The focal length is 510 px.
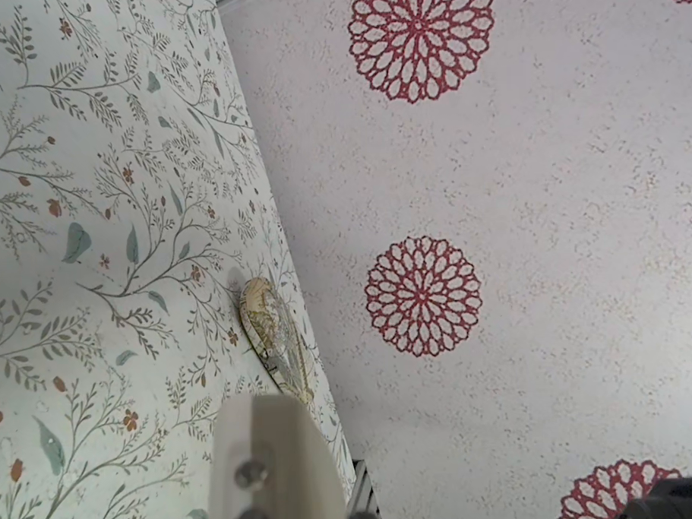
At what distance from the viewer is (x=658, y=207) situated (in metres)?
0.722

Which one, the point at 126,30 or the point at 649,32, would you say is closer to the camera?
the point at 126,30

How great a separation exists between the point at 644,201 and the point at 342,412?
0.515 metres

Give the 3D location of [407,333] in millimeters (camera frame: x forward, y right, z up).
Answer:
(796, 86, -105)

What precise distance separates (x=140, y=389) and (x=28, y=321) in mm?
97

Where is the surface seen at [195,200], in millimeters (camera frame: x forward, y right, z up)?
(501, -156, 55)

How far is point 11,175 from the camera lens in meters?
0.281

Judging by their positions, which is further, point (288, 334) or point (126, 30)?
point (288, 334)

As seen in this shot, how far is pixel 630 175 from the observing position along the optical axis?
2.382 ft

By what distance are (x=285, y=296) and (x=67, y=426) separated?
1.371ft

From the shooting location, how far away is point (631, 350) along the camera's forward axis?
2.434 feet

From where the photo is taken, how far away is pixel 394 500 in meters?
0.818

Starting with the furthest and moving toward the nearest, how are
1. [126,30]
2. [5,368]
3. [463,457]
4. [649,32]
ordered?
1. [463,457]
2. [649,32]
3. [126,30]
4. [5,368]

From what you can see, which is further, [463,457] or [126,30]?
[463,457]

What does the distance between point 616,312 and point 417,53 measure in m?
0.442

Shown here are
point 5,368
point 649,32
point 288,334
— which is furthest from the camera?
point 649,32

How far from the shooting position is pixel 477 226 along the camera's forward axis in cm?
76.7

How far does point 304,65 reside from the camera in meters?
0.796

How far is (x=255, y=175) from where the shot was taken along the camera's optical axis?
70.2 cm

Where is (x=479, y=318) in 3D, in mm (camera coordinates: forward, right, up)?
(776, 189, -81)

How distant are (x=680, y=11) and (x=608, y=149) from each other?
0.179m

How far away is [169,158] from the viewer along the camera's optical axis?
476 mm

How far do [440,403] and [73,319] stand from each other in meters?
0.605
